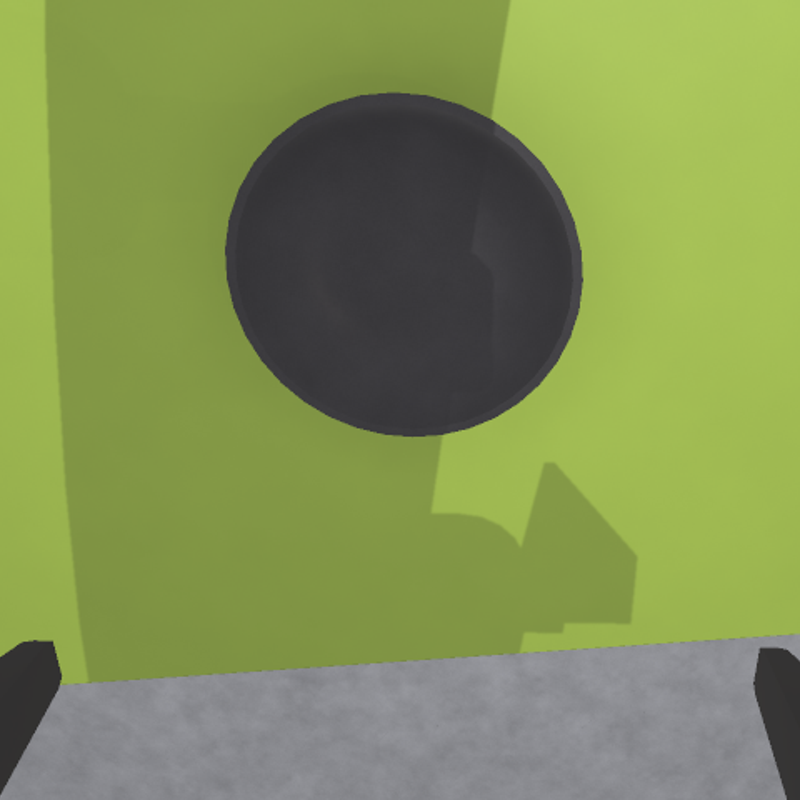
The left-right offset of the bowl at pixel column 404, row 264 with respect to the end effector is 0.8 inches to the left.
The depth of the bowl is 11.2 inches.
The horizontal and vertical correction to target the spot at pixel column 649, row 60 is 2.1 inches to the right and 2.0 inches up.
Measured along the approach axis, the fingertips are short of the spot at pixel column 649, row 60 by 7.7 inches.
Counting only the direction the gripper points, the spot at pixel column 775, row 392 is ahead of the jaw tips by 7.7 inches.
